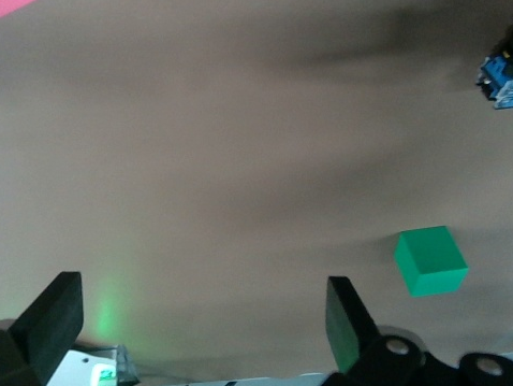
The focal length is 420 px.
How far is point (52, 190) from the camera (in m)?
0.347
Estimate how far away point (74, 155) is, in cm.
32.2
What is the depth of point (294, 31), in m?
0.263
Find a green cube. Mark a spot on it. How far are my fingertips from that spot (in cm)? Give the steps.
Where the fingertips would meet: pixel (204, 298), depth: about 16.4 cm
Green cube: pixel (434, 268), depth: about 40.7 cm
Forward = object depth - fingertip depth = 40.7 - 16.4 = 24.3 cm
Right of the fingertips: about 21.0 cm
Down from the fingertips: about 6.3 cm
Distance = sqrt(forward^2 + right^2 + down^2) = sqrt(24.3^2 + 21.0^2 + 6.3^2) = 32.7 cm
